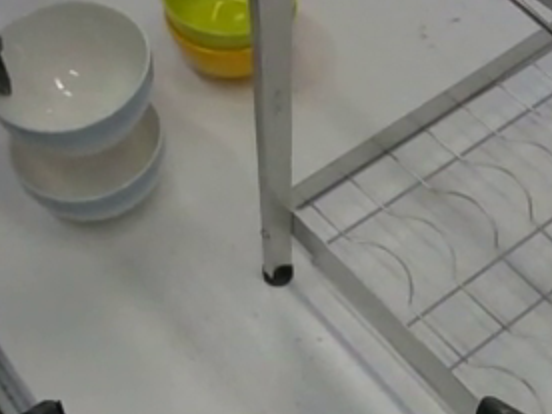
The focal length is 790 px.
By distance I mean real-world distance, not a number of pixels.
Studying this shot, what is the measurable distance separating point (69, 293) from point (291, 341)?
17.3cm

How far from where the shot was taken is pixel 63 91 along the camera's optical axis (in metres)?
0.56

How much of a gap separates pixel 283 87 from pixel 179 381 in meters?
0.23

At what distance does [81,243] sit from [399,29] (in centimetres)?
34.9

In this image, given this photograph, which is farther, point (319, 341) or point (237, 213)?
point (237, 213)

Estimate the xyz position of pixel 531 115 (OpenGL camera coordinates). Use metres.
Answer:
(0.195, 0.069, -0.615)

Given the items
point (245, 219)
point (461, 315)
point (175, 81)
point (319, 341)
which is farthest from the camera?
point (175, 81)

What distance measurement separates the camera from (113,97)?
1.821 ft

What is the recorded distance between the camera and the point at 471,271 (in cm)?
53.6

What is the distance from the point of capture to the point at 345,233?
55.6 centimetres

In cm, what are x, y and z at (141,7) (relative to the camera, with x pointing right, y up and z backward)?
(-12.8, 18.7, -77.3)

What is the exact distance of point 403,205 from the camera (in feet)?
1.87

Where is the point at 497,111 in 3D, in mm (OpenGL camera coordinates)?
(170, 72, -618)

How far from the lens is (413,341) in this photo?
1.666 feet

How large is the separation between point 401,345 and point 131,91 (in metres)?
0.25

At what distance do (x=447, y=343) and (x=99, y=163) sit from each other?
0.28 meters

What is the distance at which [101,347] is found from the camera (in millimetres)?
563

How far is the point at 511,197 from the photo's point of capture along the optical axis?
571 millimetres

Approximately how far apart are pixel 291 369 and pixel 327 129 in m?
0.22

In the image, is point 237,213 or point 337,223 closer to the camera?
point 337,223

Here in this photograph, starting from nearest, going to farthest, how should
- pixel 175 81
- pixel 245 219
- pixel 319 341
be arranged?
pixel 319 341, pixel 245 219, pixel 175 81

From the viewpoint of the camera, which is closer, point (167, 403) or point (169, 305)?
point (167, 403)

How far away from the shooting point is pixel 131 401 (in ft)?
1.77
